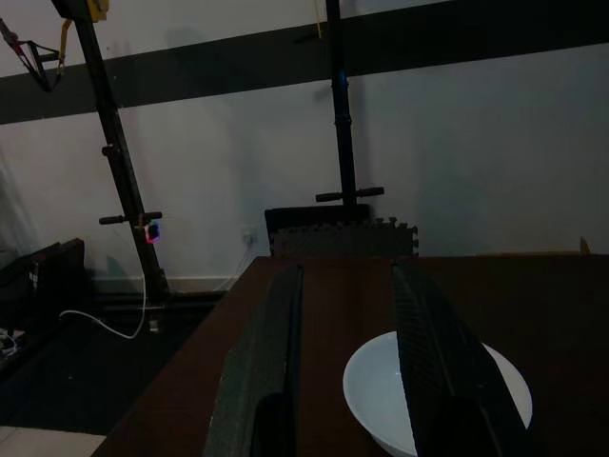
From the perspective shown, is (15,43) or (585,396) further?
(15,43)

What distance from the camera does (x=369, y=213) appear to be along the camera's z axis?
1426 mm

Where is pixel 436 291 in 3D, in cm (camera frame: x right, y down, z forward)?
(3.0, 1.6, 8.9)

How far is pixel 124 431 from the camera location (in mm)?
352

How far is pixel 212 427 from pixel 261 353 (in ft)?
0.05

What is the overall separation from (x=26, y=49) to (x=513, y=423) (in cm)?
154.8

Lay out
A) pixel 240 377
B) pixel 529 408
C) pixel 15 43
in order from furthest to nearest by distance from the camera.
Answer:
pixel 15 43, pixel 529 408, pixel 240 377

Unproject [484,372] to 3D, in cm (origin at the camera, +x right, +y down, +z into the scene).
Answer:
(3.2, 2.7, 6.8)

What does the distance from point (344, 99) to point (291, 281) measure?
3.855 feet

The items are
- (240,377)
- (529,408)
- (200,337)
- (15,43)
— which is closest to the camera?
(240,377)

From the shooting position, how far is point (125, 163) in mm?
1315

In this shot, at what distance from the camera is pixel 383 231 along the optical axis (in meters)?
1.23

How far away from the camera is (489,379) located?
6.7cm

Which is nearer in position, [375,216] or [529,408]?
[529,408]

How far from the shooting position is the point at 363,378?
349mm

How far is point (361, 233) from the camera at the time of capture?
125.0 cm

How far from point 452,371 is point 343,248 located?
1.20 metres

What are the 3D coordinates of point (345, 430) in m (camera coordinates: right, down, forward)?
(0.034, 0.175, 0.320)

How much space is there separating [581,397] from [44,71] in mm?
1390

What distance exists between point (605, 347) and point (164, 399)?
0.44 meters

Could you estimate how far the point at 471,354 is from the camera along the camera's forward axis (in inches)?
2.79

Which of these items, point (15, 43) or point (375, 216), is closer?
point (15, 43)

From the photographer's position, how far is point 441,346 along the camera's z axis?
7.2 centimetres
